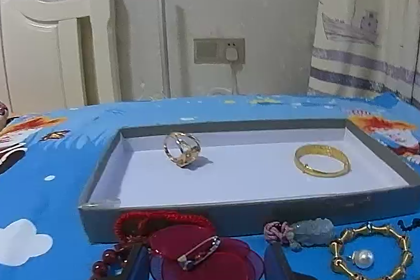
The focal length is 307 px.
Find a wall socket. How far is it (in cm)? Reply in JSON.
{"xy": [218, 51], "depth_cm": 99.4}
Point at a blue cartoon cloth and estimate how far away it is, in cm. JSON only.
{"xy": [9, 197], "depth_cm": 28.4}
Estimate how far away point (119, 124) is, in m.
0.464
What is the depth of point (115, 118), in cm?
48.5
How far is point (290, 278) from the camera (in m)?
0.094
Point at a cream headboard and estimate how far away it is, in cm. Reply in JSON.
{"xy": [0, 29], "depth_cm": 84.0}
